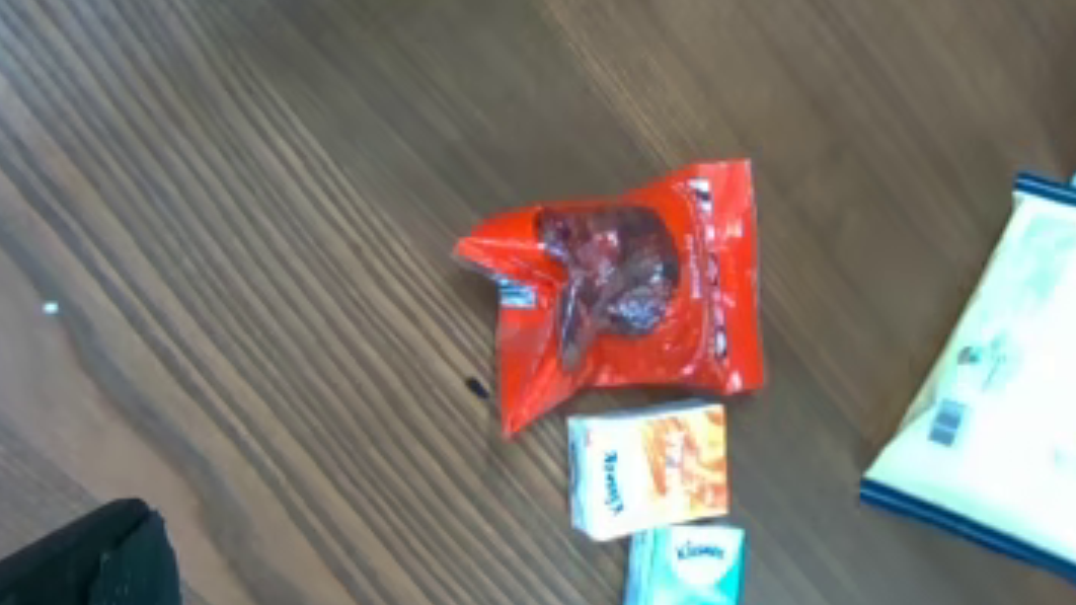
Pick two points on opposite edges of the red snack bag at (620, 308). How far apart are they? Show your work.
True span ≈ 8.4 cm
Edge pixels: (601, 200), (634, 383)
Span in pixels = √((634 - 601)² + (383 - 200)²) = 186 px
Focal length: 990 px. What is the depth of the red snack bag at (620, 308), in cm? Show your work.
Distance = focal length × true span / span in pixels = 990 × 8.4 / 186 = 44.7 cm
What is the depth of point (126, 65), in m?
0.376
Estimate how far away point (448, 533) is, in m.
0.423
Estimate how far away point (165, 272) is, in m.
0.377
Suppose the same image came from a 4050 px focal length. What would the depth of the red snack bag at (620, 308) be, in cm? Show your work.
Distance = focal length × true span / span in pixels = 4050 × 8.4 / 186 = 182.9 cm
